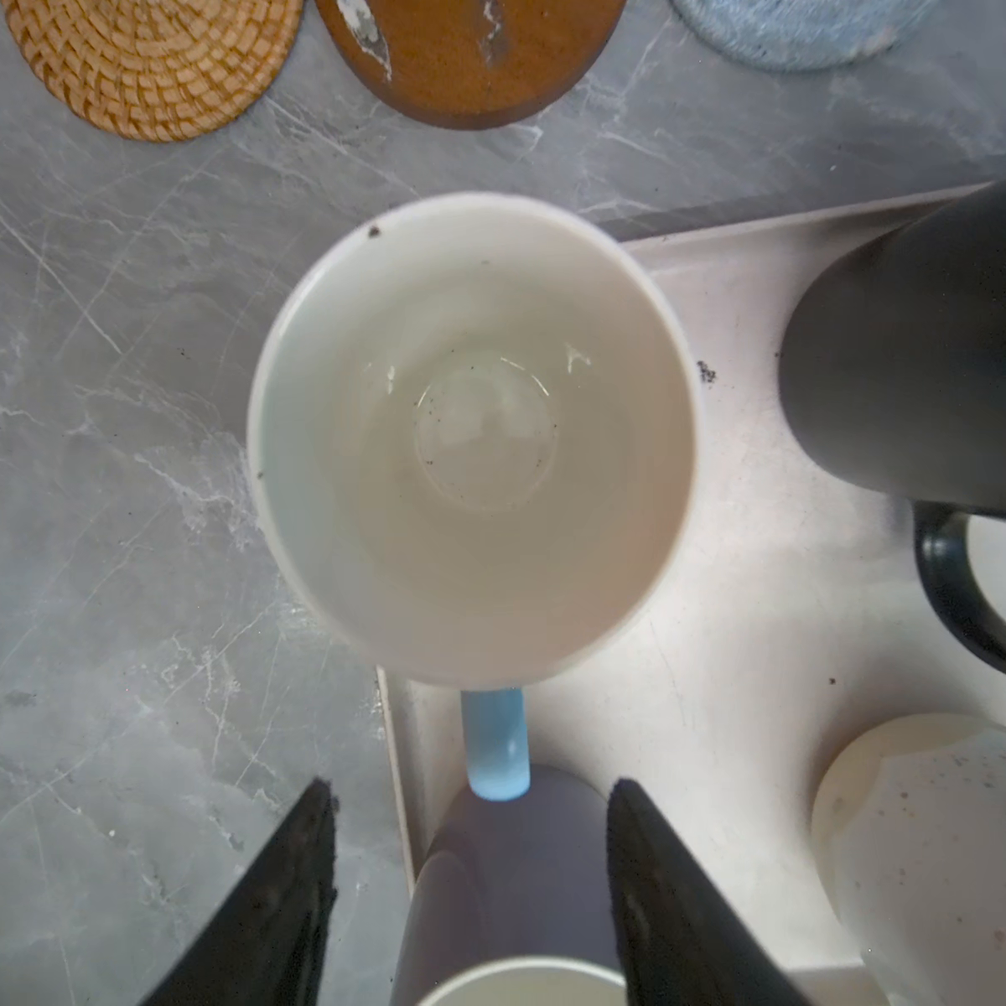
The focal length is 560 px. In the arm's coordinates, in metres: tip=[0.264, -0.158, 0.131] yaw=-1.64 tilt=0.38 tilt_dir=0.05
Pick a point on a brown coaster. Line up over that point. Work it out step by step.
Brown coaster: at (468, 64)
Going straight down, the gripper lands at: (473, 744)
Error right in the picture ≈ -0.004 m
Error up in the picture ≈ 0.171 m
Picture right, in the arm's axes = (cos(yaw), sin(yaw)) = (cos(-1.64), sin(-1.64)) = (-0.069, -0.998)
Picture up, in the arm's axes = (-sin(yaw), cos(yaw)) = (0.998, -0.069)
Move = error right × picture right + error up × picture up = -0.004 × (-0.069, -0.998) + 0.171 × (0.998, -0.069) = (0.171, -0.008) m
Goal = tip + move = (0.264, -0.158) + (0.171, -0.008) = (0.435, -0.166) m
Length of the move = √(0.171² + (-0.008)²) = 0.171 m
Lined up already (within 0.02 m)? 0.171 ≥ 0.02, so no
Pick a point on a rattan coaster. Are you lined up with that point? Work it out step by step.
Rattan coaster: at (154, 68)
Going straight down, the gripper lands at: (473, 744)
Error right in the picture ≈ -0.112 m
Error up in the picture ≈ 0.179 m
Picture right, in the arm's axes = (cos(yaw), sin(yaw)) = (cos(-1.64), sin(-1.64)) = (-0.069, -0.998)
Picture up, in the arm's axes = (-sin(yaw), cos(yaw)) = (0.998, -0.069)
Move = error right × picture right + error up × picture up = -0.112 × (-0.069, -0.998) + 0.179 × (0.998, -0.069) = (0.186, 0.099) m
Goal = tip + move = (0.264, -0.158) + (0.186, 0.099) = (0.450, -0.059) m
Length of the move = √(0.186² + 0.099²) = 0.211 m
Lined up (within 0.02 m)? 0.211 ≥ 0.02, so no
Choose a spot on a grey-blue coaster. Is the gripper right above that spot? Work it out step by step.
Grey-blue coaster: at (847, 36)
Going straight down, the gripper lands at: (473, 744)
Error right in the picture ≈ 0.118 m
Error up in the picture ≈ 0.179 m
Picture right, in the arm's axes = (cos(yaw), sin(yaw)) = (cos(-1.64), sin(-1.64)) = (-0.069, -0.998)
Picture up, in the arm's axes = (-sin(yaw), cos(yaw)) = (0.998, -0.069)
Move = error right × picture right + error up × picture up = 0.118 × (-0.069, -0.998) + 0.179 × (0.998, -0.069) = (0.170, -0.130) m
Goal = tip + move = (0.264, -0.158) + (0.170, -0.130) = (0.434, -0.288) m
Length of the move = √(0.170² + (-0.130)²) = 0.214 m
Lined up (within 0.02 m)? 0.214 ≥ 0.02, so no
